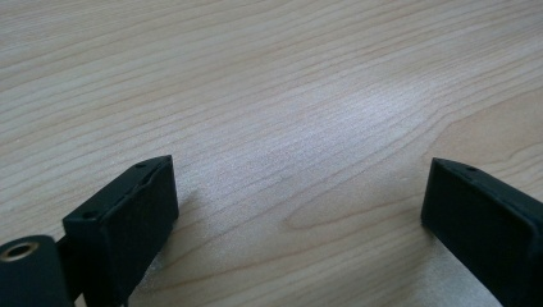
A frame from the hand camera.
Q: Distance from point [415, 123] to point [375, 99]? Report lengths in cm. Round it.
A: The distance is about 2 cm.
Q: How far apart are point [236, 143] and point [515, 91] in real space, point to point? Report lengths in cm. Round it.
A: I'd say 13 cm.
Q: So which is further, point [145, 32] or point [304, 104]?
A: Point [145, 32] is the more distant one.
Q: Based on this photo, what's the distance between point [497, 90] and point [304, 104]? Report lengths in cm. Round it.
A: Looks like 9 cm.
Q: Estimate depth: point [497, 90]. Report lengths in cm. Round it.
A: 13 cm or so.
